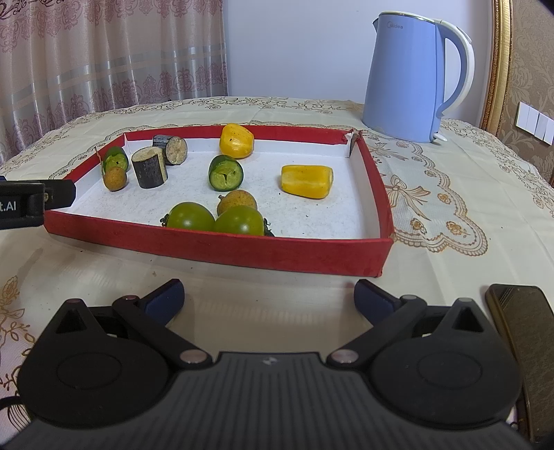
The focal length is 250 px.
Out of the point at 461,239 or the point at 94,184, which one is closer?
the point at 461,239

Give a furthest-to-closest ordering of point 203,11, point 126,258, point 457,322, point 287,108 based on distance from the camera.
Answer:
1. point 203,11
2. point 287,108
3. point 126,258
4. point 457,322

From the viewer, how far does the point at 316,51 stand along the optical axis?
3.162 feet

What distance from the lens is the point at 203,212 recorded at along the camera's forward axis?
172 mm

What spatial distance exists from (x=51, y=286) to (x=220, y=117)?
40.5 cm

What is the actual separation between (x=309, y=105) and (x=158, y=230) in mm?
487

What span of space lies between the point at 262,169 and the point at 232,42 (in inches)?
48.10

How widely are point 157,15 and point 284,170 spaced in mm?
1128

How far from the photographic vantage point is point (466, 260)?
6.63 inches

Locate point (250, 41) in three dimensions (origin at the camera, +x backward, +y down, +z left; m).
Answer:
(-1.069, -0.891, 0.091)

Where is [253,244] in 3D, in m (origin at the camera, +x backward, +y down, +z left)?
(-0.150, 0.014, 0.009)

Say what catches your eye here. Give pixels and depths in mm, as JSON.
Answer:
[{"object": "kettle", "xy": [409, 80], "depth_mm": 334}, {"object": "red tray", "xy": [222, 248], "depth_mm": 157}]

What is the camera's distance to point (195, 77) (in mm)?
1146

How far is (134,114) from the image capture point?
0.542 metres

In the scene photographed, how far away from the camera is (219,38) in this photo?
1.105 meters

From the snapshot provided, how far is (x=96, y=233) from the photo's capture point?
0.172 metres

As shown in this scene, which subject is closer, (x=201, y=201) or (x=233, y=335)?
(x=233, y=335)

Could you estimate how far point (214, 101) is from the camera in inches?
22.34
